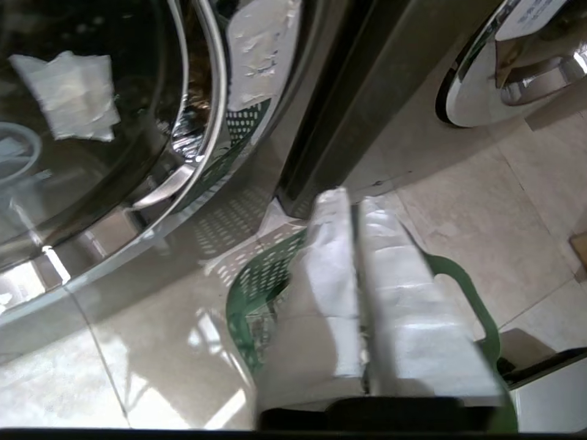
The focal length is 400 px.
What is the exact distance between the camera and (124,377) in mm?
704

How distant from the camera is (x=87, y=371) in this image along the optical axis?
0.696 metres

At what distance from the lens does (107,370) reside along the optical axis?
2.308 feet

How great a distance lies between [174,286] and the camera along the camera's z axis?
77.0cm

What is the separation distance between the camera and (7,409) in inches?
25.84

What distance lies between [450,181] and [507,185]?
17.5 cm

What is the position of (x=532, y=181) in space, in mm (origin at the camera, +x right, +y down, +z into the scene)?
(662, -109, 1054)

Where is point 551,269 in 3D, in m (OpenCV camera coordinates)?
(0.660, 0.125, 0.966)

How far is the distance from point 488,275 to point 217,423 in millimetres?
683

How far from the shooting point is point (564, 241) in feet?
3.284

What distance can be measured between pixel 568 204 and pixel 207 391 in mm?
1043

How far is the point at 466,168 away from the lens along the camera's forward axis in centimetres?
102.1

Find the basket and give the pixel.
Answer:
[265, 280]

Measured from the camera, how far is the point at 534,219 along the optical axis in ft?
3.314

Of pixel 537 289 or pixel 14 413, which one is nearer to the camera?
pixel 14 413

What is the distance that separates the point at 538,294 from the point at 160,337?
0.870 metres
